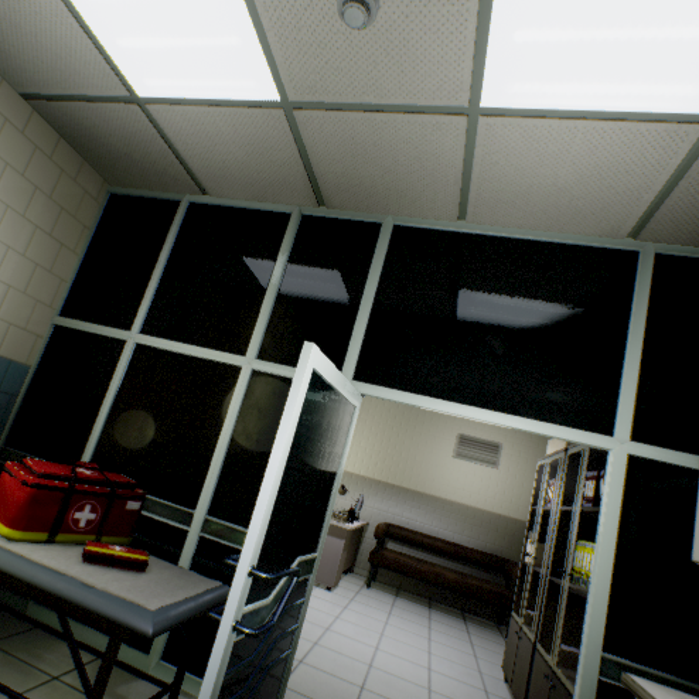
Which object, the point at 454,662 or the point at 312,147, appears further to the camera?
the point at 454,662

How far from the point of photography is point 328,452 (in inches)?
102

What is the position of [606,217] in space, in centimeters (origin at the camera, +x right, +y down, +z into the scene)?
(149, -76, 282)

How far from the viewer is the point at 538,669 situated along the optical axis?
3336 millimetres

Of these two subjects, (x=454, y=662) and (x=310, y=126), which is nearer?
(x=310, y=126)

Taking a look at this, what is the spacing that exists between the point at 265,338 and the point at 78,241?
1926mm

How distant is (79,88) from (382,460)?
6721mm

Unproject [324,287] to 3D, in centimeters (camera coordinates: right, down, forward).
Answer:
(-19, -43, 325)

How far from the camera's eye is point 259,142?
9.51 feet

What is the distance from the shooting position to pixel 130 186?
380 centimetres

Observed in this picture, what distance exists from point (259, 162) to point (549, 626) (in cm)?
409

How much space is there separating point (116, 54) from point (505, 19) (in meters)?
2.01

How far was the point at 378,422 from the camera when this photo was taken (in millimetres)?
8237

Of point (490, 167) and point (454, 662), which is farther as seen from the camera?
point (454, 662)

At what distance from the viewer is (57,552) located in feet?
6.56

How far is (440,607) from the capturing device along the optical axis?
6.83m

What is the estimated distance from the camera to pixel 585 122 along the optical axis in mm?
2253

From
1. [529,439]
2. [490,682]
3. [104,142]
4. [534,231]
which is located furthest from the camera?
[529,439]

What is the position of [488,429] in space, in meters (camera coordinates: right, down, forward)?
(2.35, 1.39, 7.90)

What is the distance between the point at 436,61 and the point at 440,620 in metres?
6.37

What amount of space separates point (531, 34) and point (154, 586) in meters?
2.83

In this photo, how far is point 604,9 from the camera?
1.79m

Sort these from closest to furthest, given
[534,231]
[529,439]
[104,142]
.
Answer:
[534,231] < [104,142] < [529,439]
